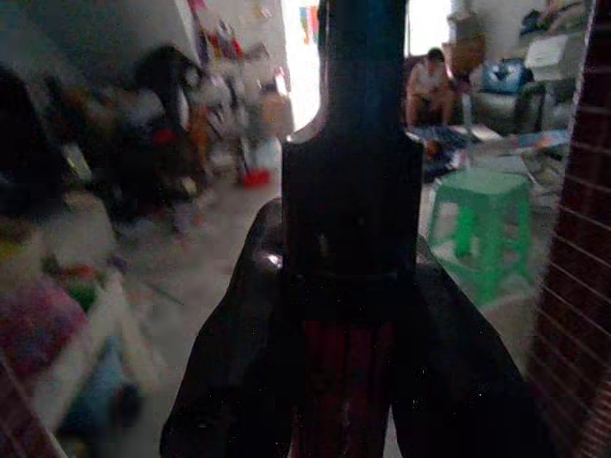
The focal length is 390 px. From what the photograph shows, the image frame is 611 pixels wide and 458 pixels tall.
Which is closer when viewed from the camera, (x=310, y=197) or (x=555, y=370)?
(x=310, y=197)

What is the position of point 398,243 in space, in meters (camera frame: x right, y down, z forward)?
(0.015, 0.003, 0.064)

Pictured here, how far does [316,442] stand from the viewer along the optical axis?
81mm

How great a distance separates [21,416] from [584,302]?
2.846ft

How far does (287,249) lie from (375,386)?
1.22 inches

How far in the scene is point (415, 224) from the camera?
0.067 meters

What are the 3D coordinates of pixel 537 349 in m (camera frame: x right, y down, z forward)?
(0.421, 0.222, 0.708)

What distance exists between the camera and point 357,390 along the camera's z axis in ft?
0.238

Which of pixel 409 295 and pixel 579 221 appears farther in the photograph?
pixel 579 221

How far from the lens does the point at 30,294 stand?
2.684ft

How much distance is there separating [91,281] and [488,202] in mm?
1215

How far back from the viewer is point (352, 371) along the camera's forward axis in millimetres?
71

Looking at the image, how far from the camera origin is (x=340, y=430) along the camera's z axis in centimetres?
7.8

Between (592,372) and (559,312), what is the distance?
0.318ft

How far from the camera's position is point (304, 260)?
0.216 ft

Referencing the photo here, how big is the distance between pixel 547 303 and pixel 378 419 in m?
0.724

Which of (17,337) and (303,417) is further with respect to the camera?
(17,337)

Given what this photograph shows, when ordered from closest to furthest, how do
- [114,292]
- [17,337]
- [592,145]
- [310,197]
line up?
[310,197] < [592,145] < [17,337] < [114,292]

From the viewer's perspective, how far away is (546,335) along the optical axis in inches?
26.91

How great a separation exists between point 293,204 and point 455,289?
0.033 m

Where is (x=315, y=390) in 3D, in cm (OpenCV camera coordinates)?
(0.1, 3.1, 7.4)

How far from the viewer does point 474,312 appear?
0.216 ft

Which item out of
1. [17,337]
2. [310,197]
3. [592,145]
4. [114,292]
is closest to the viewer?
[310,197]
